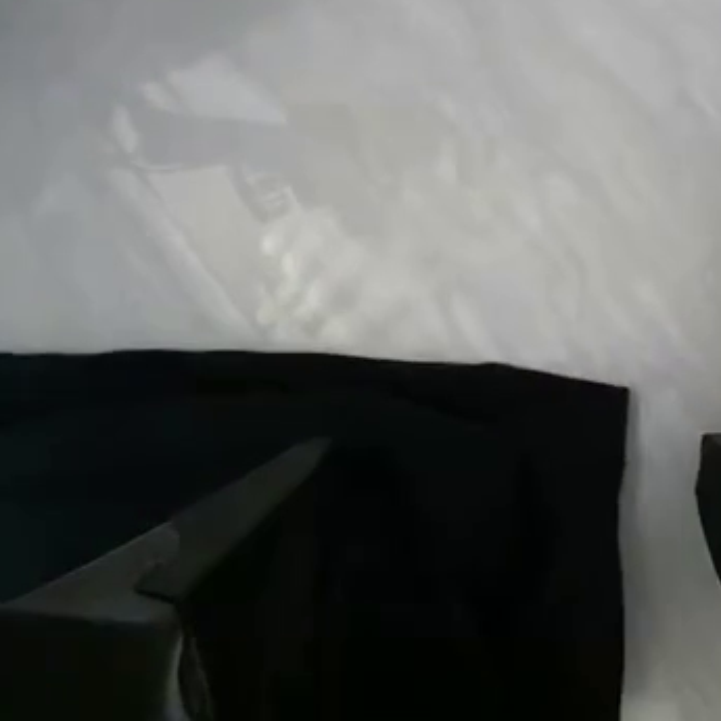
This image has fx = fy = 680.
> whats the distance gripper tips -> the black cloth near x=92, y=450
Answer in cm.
10.2 centimeters.
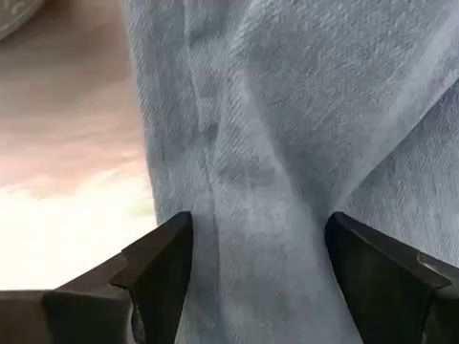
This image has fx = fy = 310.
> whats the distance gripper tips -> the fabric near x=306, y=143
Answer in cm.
3.4 centimeters.
